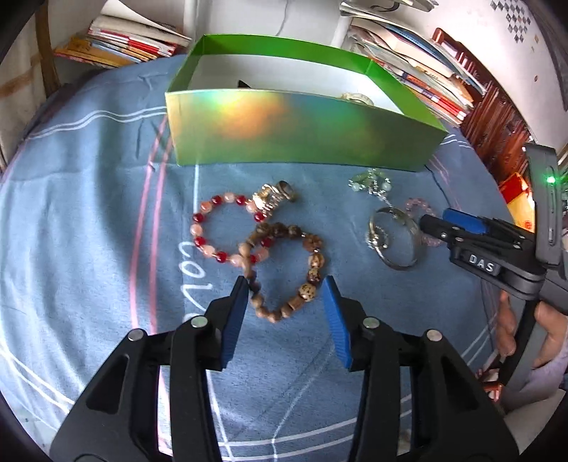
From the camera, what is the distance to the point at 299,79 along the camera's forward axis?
0.966ft

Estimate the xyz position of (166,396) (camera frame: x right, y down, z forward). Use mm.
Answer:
(-72, 104, 88)

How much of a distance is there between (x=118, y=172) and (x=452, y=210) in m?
0.357

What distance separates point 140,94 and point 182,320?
0.308m

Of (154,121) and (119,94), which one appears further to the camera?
(119,94)

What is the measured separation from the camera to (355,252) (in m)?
0.166

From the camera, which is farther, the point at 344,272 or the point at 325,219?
the point at 325,219

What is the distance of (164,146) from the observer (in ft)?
0.596

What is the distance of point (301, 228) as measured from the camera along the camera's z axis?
0.167 m

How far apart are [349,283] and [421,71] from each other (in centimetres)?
42.7

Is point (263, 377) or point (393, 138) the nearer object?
point (263, 377)

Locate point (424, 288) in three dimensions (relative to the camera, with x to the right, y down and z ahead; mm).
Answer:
(125, 55, 160)

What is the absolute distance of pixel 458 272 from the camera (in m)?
0.175

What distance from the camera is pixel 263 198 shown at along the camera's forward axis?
0.158 meters

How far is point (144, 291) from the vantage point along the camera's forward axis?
0.118 meters

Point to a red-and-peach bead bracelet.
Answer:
(209, 235)

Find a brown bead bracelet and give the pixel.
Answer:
(309,277)

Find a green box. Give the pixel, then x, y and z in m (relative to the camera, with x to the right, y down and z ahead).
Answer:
(298, 132), at (0.012, -0.076, 0.165)

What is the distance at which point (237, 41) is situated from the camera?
0.220 m

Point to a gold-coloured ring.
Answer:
(273, 199)

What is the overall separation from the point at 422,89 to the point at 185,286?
0.549 metres
